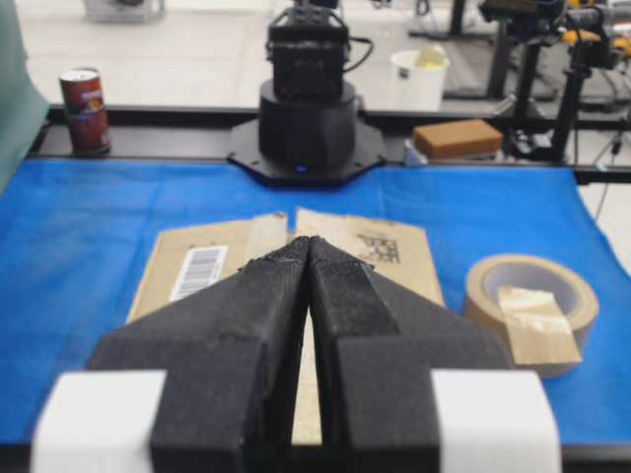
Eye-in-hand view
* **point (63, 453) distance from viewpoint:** 0.06 m
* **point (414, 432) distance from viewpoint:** 0.06 m
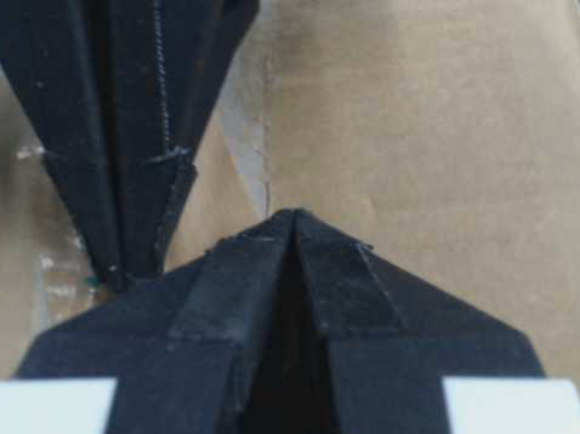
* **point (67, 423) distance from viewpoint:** 0.06 m
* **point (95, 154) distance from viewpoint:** 0.11 m
